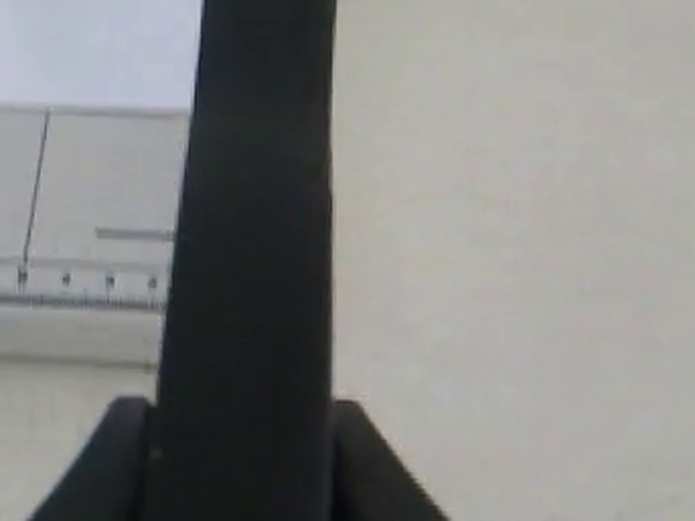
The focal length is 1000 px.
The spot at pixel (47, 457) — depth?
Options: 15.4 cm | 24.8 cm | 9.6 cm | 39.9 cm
24.8 cm
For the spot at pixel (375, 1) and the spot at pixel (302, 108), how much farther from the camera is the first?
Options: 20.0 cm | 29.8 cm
20.0 cm
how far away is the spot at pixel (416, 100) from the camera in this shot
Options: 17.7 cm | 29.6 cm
29.6 cm
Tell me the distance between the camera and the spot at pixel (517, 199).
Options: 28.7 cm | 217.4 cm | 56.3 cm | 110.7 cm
28.7 cm
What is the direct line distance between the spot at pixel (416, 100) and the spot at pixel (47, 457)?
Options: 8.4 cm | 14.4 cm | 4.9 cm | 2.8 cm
14.4 cm
